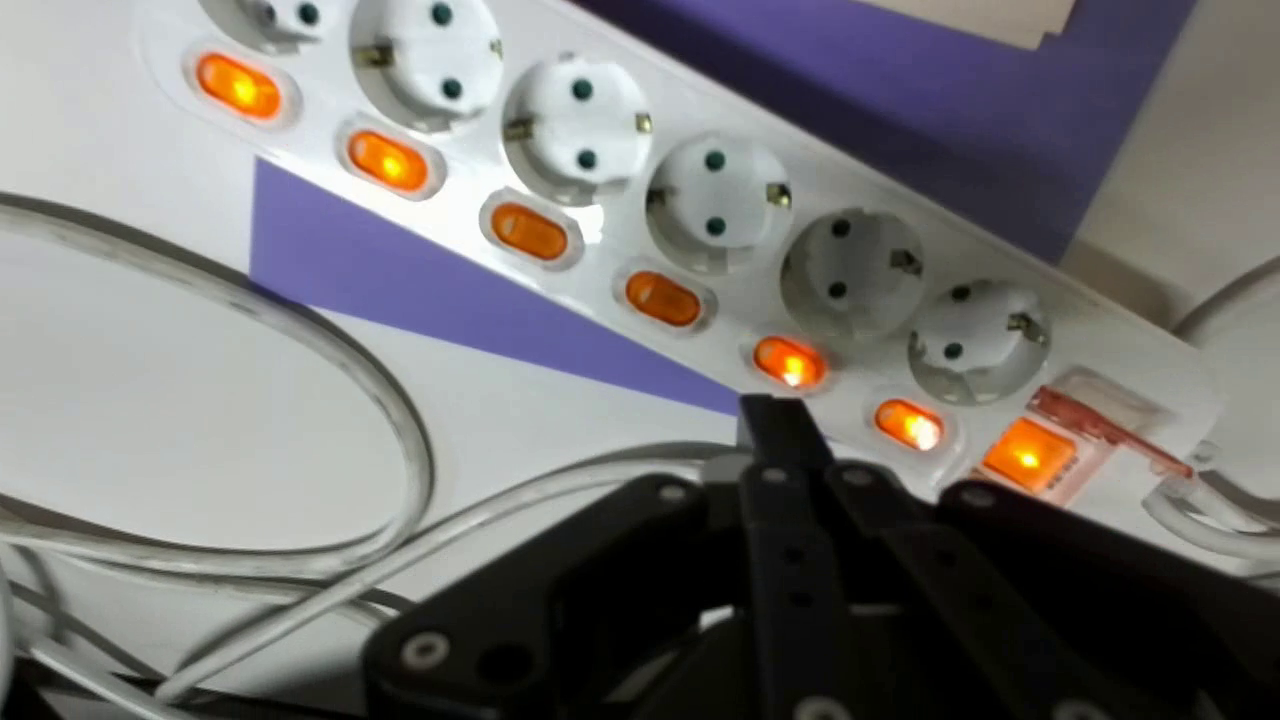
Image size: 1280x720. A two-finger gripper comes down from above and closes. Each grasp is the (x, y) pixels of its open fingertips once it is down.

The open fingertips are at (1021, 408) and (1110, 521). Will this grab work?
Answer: No

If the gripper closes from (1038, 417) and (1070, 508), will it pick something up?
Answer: No

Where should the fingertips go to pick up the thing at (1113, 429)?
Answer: [[1031, 450], [1229, 451]]

